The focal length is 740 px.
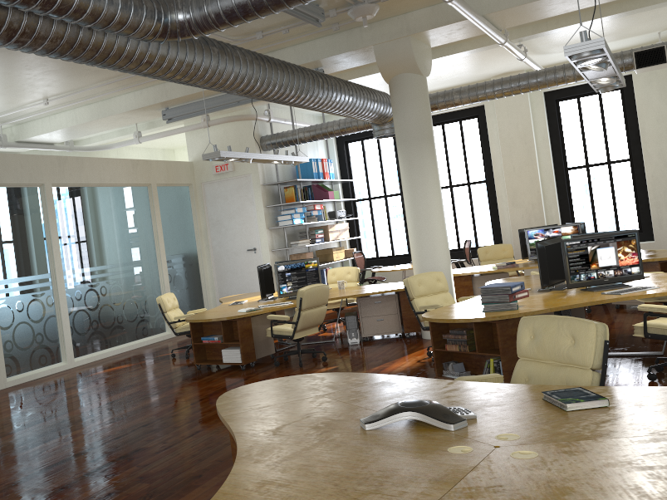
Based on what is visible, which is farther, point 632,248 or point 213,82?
point 632,248

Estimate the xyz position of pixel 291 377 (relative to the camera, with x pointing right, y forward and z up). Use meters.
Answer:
(-0.28, 5.05, -0.86)

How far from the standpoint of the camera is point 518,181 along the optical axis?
1644cm

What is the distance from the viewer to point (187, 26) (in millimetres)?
5672

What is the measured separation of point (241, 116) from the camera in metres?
14.2

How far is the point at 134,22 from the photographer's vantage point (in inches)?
209

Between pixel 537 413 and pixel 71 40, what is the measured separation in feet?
13.5

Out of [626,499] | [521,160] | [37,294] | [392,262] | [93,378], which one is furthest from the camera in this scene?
[392,262]

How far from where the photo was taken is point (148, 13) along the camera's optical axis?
541 centimetres

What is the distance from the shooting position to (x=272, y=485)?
290 centimetres

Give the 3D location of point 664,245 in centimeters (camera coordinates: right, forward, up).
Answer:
(624, 1580, 10)

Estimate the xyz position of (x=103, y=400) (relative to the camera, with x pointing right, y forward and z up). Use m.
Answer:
(-2.74, 8.54, -1.82)

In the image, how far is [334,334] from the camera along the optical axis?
12213 mm

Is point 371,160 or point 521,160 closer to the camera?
point 521,160

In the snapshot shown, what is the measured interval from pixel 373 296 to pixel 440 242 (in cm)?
126

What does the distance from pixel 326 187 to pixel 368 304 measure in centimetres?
632

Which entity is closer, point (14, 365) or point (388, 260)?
point (14, 365)

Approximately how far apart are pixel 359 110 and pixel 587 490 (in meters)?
8.98

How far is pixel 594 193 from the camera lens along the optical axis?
23.3m

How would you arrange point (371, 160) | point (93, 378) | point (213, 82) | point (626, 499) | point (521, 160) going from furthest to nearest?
1. point (371, 160)
2. point (521, 160)
3. point (93, 378)
4. point (213, 82)
5. point (626, 499)

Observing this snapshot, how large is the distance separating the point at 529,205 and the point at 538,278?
6.65m

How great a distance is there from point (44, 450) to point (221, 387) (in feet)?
8.50

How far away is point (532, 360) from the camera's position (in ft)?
15.9
